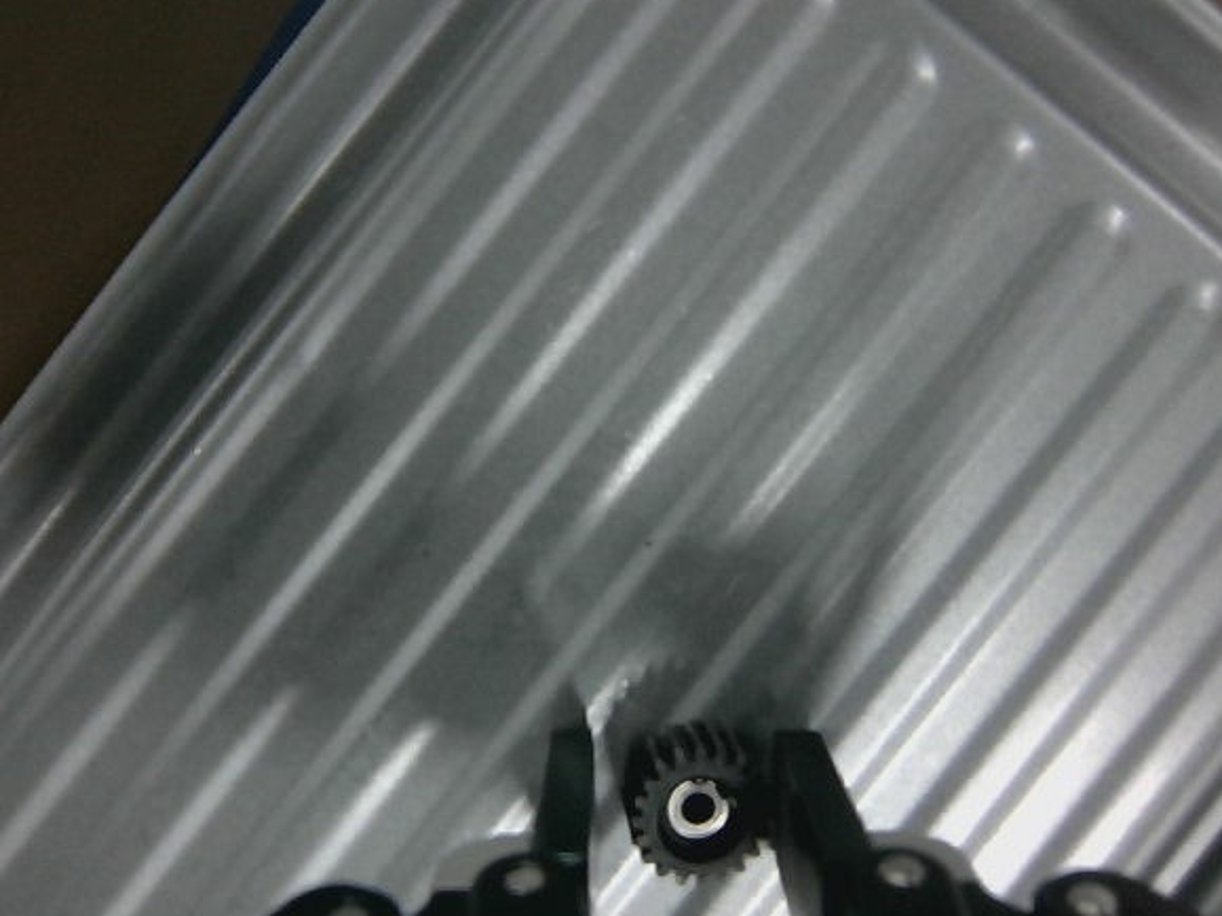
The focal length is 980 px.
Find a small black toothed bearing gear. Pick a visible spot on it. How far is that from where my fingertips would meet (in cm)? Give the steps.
Where the fingertips would meet: pixel (684, 794), depth ≈ 16.0 cm
Small black toothed bearing gear: pixel (689, 784), depth ≈ 14.6 cm
Ahead = object depth − fingertip depth = 14.6 − 16.0 = -1.4 cm
Right of the fingertips ≈ 0.0 cm
Down from the fingertips ≈ -0.7 cm
Distance = √(ahead² + right² + down²) = √((-1.4)² + 0.0² + (-0.7)²) = 1.6 cm
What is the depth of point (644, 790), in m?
0.144
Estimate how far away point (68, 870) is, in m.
0.151
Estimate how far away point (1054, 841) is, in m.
0.157
